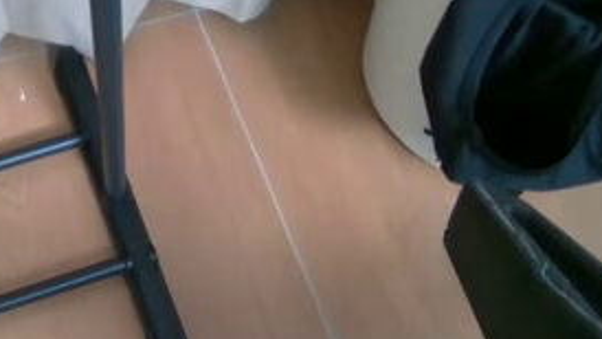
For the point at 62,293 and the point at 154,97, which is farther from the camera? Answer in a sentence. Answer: Looking at the point at 62,293 and the point at 154,97, the one further back is the point at 154,97.
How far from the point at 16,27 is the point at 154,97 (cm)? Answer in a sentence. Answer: The straight-line distance between the point at 154,97 and the point at 16,27 is 18.4 centimetres.
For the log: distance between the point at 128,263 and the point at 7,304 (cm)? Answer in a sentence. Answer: The segment joining the point at 128,263 and the point at 7,304 has a length of 13.6 centimetres.
